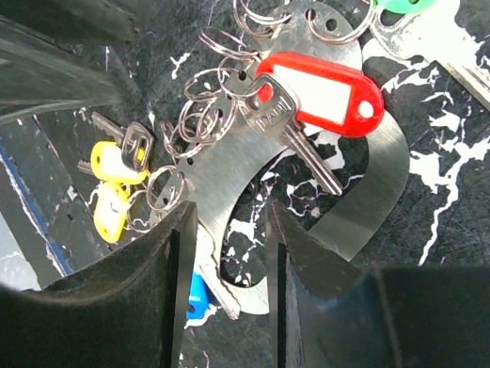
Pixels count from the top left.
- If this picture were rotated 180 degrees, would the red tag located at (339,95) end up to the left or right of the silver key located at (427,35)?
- Right.
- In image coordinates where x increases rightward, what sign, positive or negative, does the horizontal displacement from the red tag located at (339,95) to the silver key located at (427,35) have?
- Positive.
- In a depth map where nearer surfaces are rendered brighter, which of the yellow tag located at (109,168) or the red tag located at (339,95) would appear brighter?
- The red tag.
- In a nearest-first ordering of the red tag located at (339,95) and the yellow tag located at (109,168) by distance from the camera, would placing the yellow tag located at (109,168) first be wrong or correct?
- Wrong.
